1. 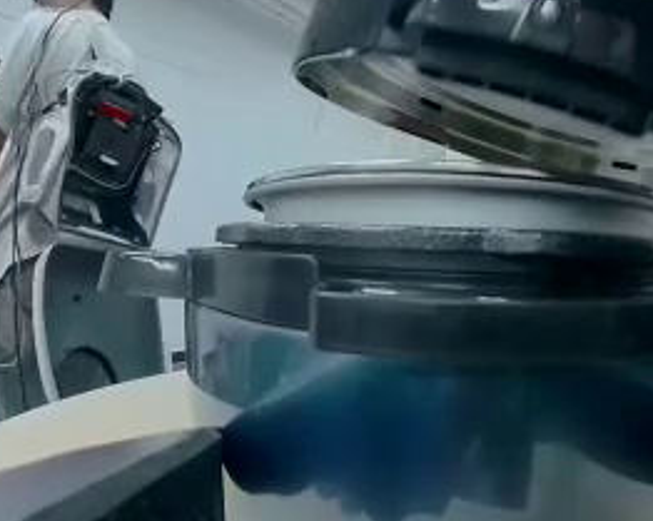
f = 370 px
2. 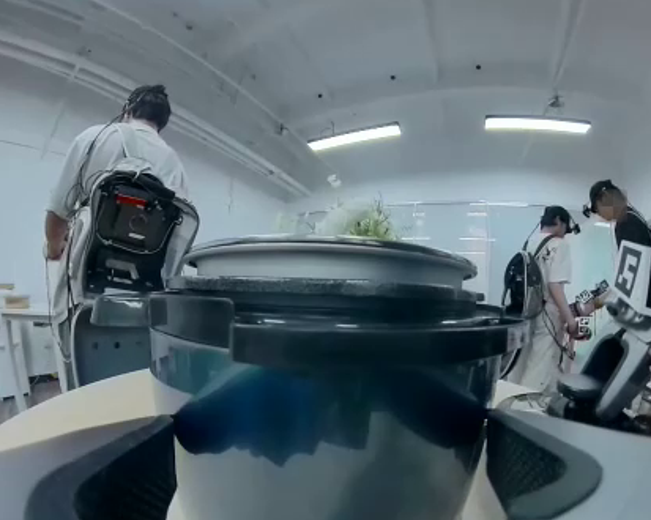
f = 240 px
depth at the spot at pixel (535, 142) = 2.9 m
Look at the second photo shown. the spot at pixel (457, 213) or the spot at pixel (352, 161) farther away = the spot at pixel (352, 161)
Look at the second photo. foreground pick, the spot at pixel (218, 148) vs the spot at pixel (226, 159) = the spot at pixel (218, 148)
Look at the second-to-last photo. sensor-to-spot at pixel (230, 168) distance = 3.2 m
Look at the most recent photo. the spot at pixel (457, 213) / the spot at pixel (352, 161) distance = 2.1 m
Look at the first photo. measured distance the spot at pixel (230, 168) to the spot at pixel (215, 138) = 0.3 m
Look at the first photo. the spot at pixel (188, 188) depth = 3.0 m
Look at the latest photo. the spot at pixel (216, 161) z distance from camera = 3.4 m
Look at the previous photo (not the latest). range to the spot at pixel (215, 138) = 3.1 m
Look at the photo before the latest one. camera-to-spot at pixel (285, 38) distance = 3.4 m
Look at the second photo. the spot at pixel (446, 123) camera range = 3.3 m
